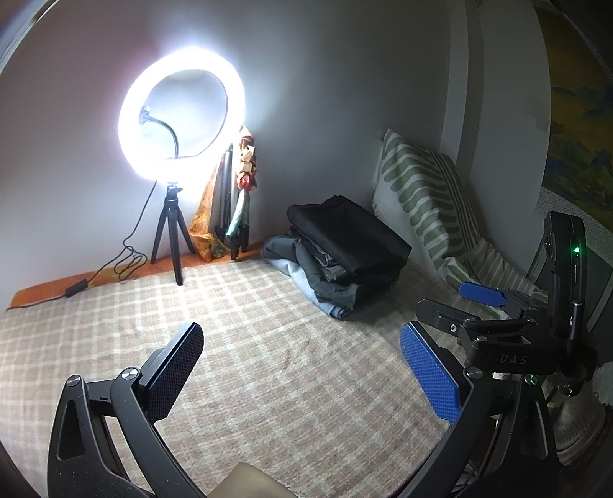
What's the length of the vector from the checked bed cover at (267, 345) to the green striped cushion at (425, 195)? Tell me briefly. Roughly 65.3 cm.
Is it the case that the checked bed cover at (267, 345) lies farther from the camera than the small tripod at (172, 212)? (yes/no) no
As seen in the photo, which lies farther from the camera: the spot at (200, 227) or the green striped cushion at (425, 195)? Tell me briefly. Looks like the green striped cushion at (425, 195).
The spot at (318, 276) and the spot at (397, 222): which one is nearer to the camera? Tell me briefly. The spot at (318, 276).
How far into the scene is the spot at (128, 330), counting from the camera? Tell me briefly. Somewhere near 29.7 cm.
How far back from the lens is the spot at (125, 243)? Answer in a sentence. It's roughly 42.0 cm from the lens.
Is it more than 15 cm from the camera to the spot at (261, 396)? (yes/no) yes
